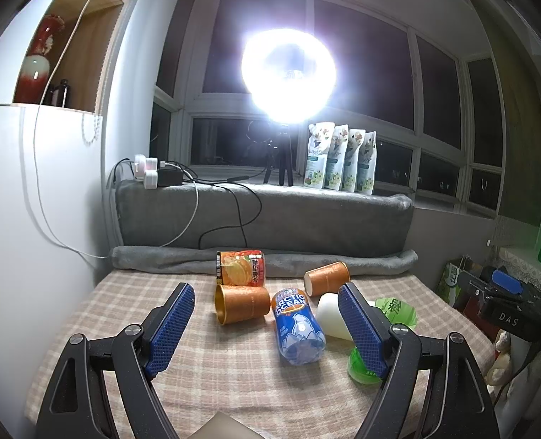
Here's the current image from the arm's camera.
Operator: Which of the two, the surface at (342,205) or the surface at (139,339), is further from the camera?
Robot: Comparing how far the surface at (342,205) and the surface at (139,339) are from the camera, the farther is the surface at (342,205).
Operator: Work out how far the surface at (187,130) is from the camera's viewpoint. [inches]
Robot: The scene depth at the surface at (187,130) is 43.1 inches.
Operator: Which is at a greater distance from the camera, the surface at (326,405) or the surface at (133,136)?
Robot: Given the surface at (326,405) and the surface at (133,136), the farther one from the lens is the surface at (133,136).
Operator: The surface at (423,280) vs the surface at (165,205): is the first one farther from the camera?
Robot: yep
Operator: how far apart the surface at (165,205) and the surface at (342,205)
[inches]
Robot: The surface at (165,205) and the surface at (342,205) are 16.8 inches apart.
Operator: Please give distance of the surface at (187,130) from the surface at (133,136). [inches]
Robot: Taking depth into account, the surface at (187,130) and the surface at (133,136) are 22.9 inches apart.
